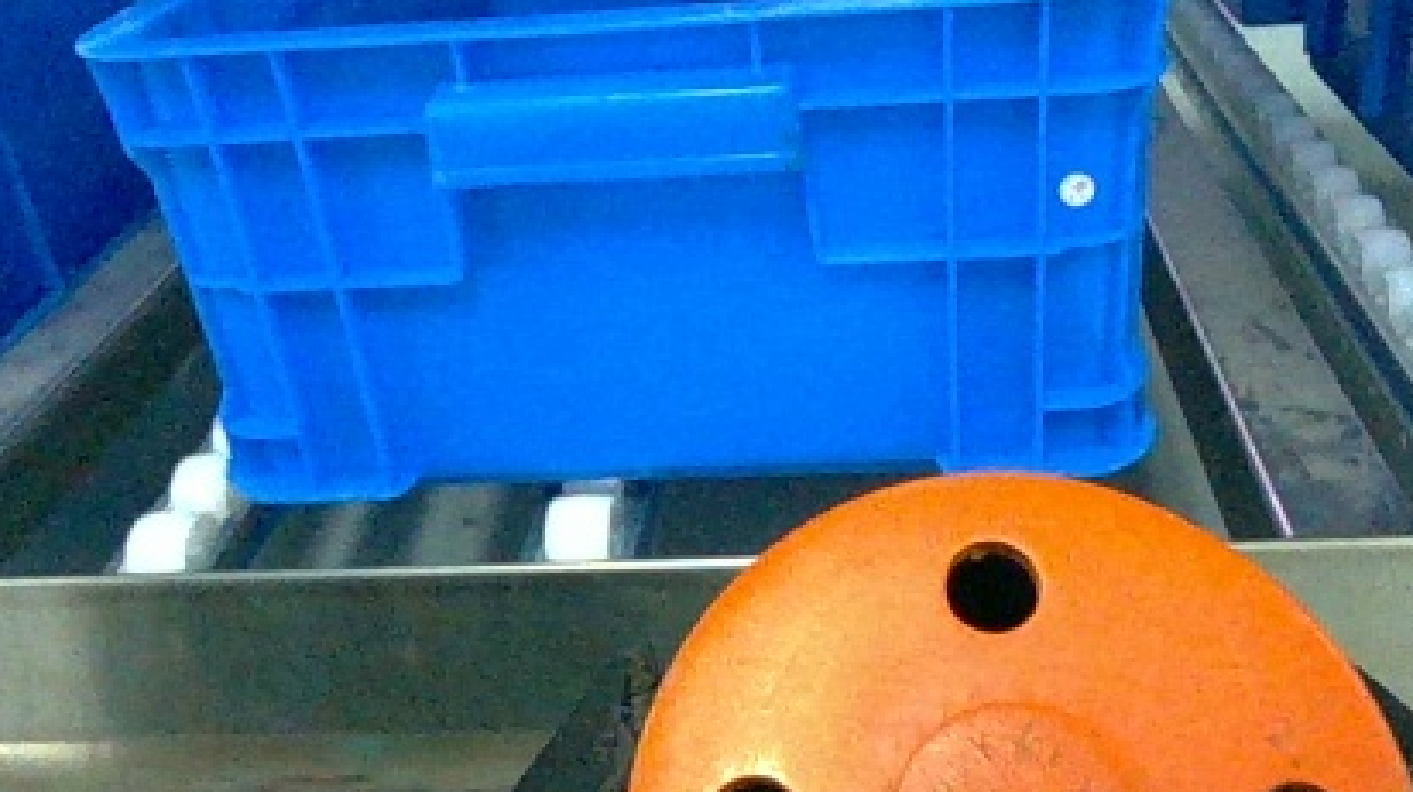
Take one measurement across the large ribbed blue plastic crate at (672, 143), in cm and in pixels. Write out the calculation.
Actual size ≈ 30.0 cm
Edges: (142, 162), (1147, 126)
Size in the image = √((1147 - 142)² + (162 - 126)²) = 1006 px
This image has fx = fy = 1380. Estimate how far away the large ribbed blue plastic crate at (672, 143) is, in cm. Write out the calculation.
Depth = focal length × actual size / size in the image = 1380 × 30.0 / 1006 = 41.2 cm
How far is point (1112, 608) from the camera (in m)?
0.074
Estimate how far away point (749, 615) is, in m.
0.079
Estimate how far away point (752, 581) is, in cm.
8.2
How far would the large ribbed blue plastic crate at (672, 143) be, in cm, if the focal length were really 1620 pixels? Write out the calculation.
Depth = focal length × actual size / size in the image = 1620 × 30.0 / 1006 = 48.3 cm
